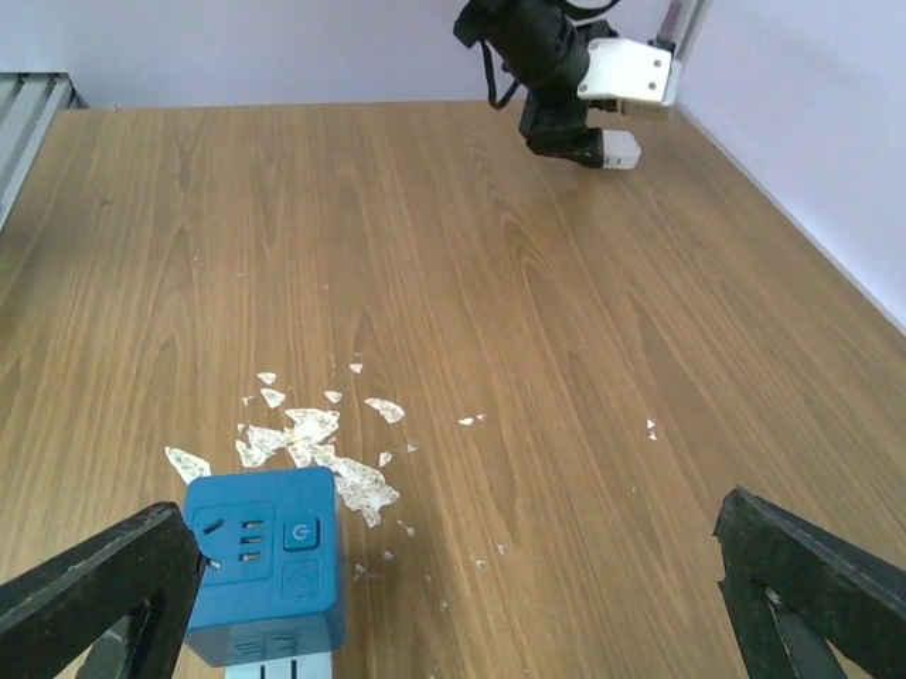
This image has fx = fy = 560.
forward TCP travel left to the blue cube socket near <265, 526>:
8.9 cm
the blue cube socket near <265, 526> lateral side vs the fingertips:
left
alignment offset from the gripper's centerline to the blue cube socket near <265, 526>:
left: 7.4 cm; down: 8.7 cm
